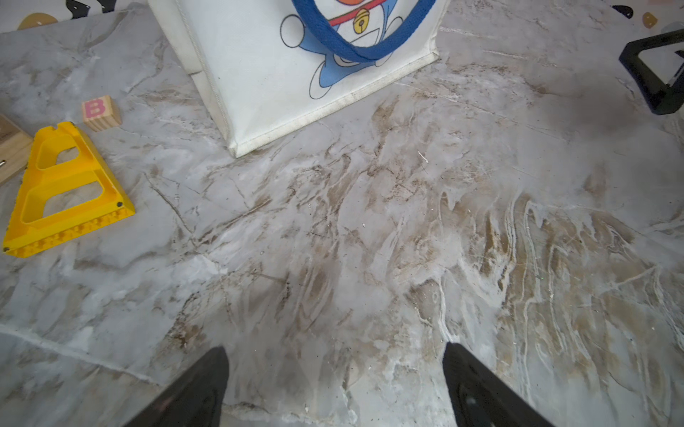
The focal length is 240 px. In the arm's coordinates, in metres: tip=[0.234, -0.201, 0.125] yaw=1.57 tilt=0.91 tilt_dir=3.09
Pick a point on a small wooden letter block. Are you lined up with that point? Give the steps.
Small wooden letter block: pixel (101, 112)
Where the gripper would land if it went straight down: (328, 349)
Offset right in the picture: about -0.253 m
Offset up in the picture: about 0.220 m
Picture right, in the arm's axes = (cos(yaw), sin(yaw)) = (cos(1.57), sin(1.57)) = (0.001, 1.000)
Picture up, in the arm's axes = (-sin(yaw), cos(yaw)) = (-1.000, 0.001)
Move = offset right * picture right + offset up * picture up = -0.253 * (0.001, 1.000) + 0.220 * (-1.000, 0.001) = (-0.220, -0.253) m
Target = tip + move = (0.234, -0.201) + (-0.220, -0.253) = (0.014, -0.454) m
Length of the move = sqrt((-0.220)^2 + (-0.253)^2) = 0.335 m
Lined up (within 0.02 m)? 0.335 >= 0.02, so no
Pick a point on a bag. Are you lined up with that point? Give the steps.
Bag: pixel (277, 74)
Where the gripper would land if it went straight down: (328, 349)
Offset right in the picture: about -0.055 m
Offset up in the picture: about 0.225 m
Picture right, in the arm's axes = (cos(yaw), sin(yaw)) = (cos(1.57), sin(1.57)) = (0.001, 1.000)
Picture up, in the arm's axes = (-sin(yaw), cos(yaw)) = (-1.000, 0.001)
Move = offset right * picture right + offset up * picture up = -0.055 * (0.001, 1.000) + 0.225 * (-1.000, 0.001) = (-0.225, -0.055) m
Target = tip + move = (0.234, -0.201) + (-0.225, -0.055) = (0.009, -0.256) m
Length of the move = sqrt((-0.225)^2 + (-0.055)^2) = 0.232 m
Lined up (within 0.02 m)? 0.232 >= 0.02, so no
